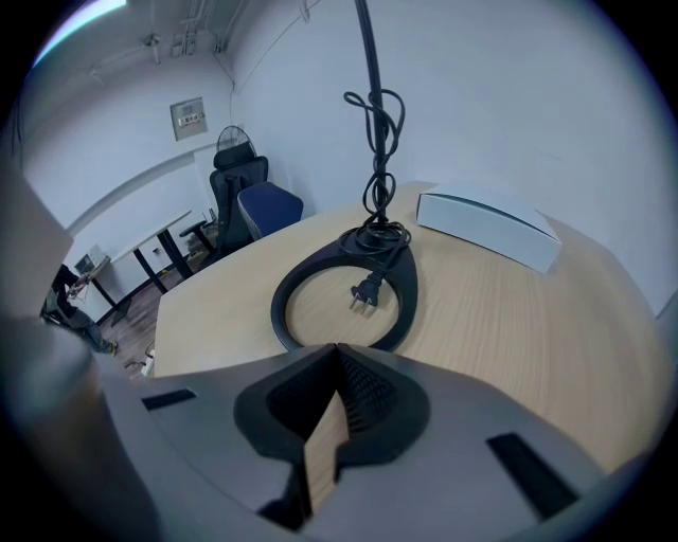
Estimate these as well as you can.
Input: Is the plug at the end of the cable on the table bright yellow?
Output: No, the plug is black.
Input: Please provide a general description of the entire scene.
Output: The view shows an indoor room with pale walls, seen through a wide-angle lens above a light wooden table. A black stand with a ring-shaped base and a coiled cable rests on the table near a pale box, with a gripper in the foreground. Office chairs and another table are visible in the background.
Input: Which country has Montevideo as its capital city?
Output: Montevideo is the capital city of Uruguay.
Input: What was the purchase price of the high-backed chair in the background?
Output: The photo cannot show its price.
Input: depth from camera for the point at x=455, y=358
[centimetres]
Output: 10.4 cm, roughly.
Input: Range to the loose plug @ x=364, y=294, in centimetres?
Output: Estimated at 14.7 cm.
